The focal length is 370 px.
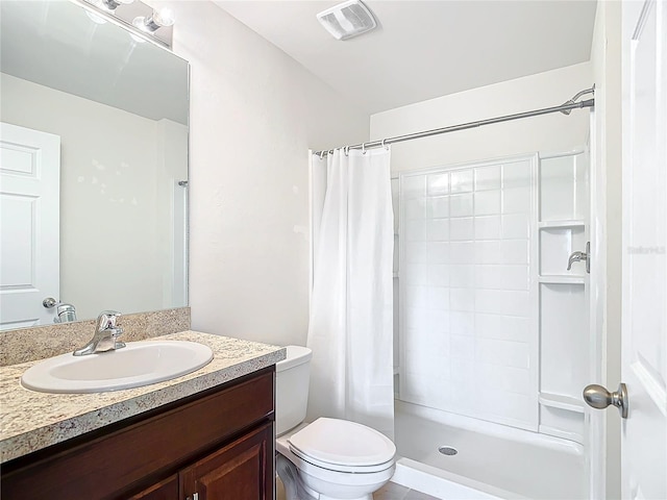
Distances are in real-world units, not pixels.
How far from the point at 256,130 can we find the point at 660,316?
1.82 meters

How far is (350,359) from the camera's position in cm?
214

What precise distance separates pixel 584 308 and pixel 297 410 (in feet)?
5.69

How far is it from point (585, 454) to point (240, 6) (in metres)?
2.77

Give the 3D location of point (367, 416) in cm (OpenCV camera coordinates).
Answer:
(19, 94, 210)

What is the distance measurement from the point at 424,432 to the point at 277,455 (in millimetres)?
1224

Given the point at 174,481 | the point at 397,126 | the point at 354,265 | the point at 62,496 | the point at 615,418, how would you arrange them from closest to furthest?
1. the point at 62,496
2. the point at 174,481
3. the point at 615,418
4. the point at 354,265
5. the point at 397,126

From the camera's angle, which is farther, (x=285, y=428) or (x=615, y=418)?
(x=285, y=428)

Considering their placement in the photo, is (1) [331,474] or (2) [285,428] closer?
(1) [331,474]

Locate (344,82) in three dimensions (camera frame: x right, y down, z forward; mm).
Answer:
(73, -1114, 2473)

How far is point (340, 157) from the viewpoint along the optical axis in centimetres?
219

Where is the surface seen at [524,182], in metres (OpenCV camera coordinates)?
(1.20, -0.42, 2.32)

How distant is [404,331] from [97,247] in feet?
6.86

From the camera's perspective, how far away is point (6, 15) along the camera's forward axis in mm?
1107

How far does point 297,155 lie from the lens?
2.23 metres

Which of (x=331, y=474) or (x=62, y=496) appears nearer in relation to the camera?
(x=62, y=496)

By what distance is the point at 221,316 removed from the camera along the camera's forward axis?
1.73 metres

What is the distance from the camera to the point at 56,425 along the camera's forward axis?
2.27ft

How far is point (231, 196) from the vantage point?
180 centimetres

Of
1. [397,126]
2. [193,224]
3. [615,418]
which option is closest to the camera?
[615,418]

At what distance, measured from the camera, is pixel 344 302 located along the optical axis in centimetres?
214

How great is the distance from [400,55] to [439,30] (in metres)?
0.28

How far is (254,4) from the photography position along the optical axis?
1726 millimetres
